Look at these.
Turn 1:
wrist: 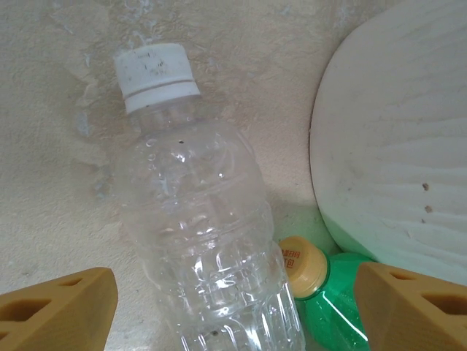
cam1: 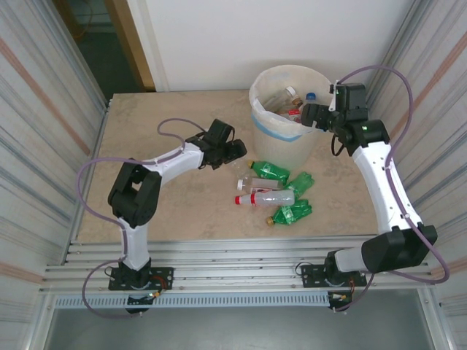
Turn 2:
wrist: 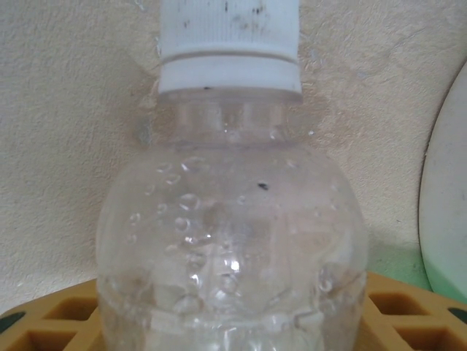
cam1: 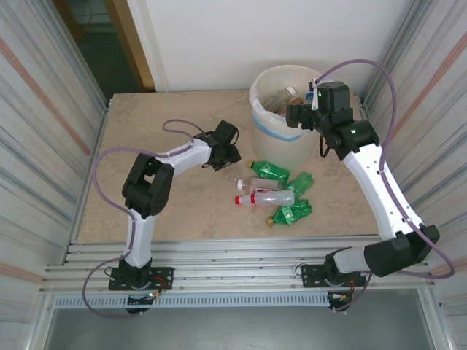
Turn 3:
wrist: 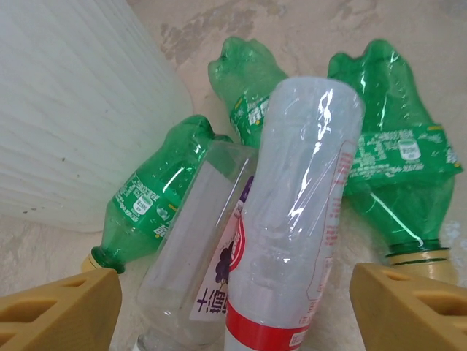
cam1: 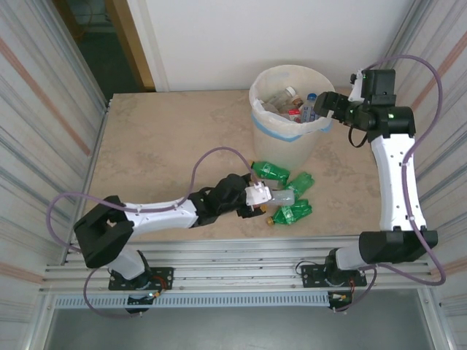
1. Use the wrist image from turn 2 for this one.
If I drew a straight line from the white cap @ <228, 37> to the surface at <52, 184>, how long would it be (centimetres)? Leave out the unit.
7
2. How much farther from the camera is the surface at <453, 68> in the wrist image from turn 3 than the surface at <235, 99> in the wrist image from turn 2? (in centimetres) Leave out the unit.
14
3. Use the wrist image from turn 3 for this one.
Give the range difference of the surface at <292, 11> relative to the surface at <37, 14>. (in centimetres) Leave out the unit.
17
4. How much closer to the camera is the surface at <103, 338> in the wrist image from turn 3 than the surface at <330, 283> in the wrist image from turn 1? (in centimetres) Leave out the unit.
8
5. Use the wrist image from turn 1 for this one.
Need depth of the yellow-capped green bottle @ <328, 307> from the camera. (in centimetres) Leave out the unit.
16
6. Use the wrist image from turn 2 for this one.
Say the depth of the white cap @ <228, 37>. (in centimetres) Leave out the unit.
7
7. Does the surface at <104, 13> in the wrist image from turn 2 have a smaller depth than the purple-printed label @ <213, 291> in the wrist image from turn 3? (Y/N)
Y
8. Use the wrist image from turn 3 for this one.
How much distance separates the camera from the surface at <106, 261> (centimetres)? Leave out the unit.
23
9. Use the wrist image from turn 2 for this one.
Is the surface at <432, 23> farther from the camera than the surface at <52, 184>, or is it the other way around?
surface at <432, 23>
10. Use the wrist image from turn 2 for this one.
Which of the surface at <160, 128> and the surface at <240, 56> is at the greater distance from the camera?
surface at <160, 128>
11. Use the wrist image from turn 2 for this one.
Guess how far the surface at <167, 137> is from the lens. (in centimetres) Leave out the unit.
11
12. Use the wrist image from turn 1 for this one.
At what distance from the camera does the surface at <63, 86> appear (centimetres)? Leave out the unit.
13
